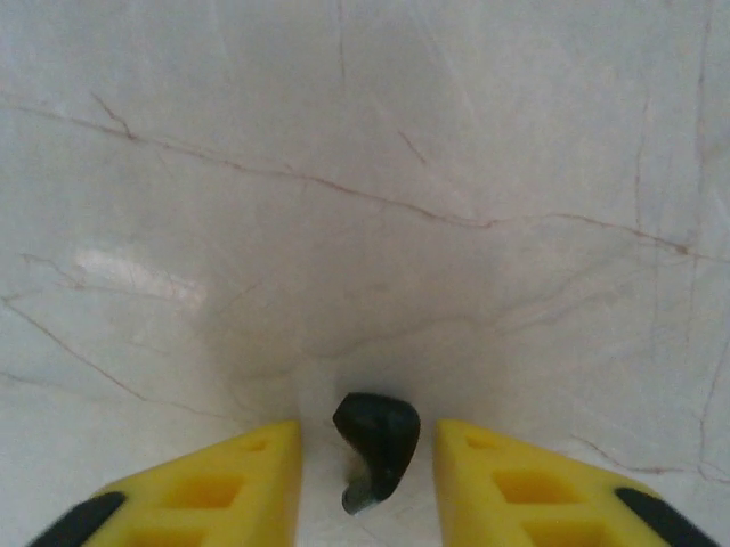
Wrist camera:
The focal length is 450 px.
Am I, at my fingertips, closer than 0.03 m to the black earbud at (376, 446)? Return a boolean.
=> true
